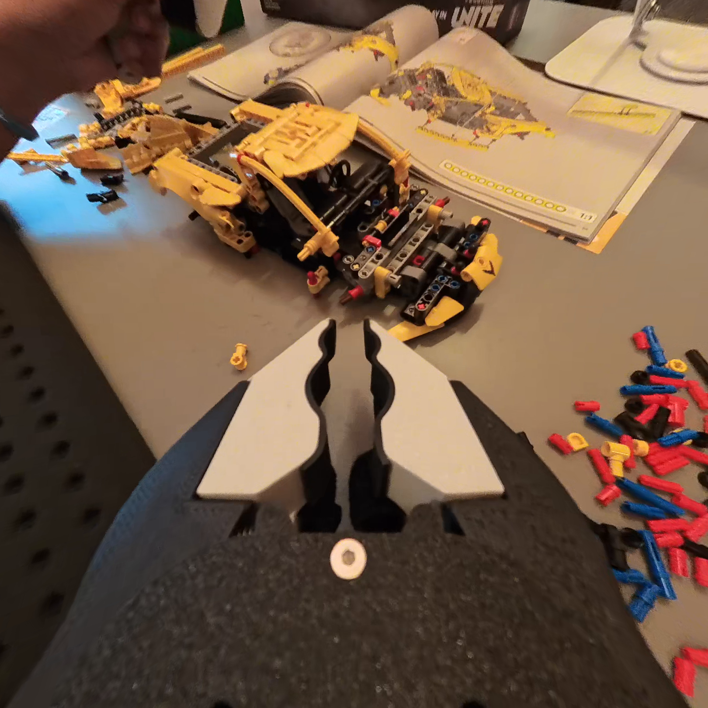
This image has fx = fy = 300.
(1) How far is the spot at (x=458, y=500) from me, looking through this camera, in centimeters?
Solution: about 6.3 cm
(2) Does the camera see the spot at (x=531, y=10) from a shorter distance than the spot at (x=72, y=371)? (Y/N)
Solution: N
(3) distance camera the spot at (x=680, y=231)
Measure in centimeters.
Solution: about 20.6 cm
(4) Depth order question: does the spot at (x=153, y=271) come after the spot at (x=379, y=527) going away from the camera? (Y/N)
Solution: Y
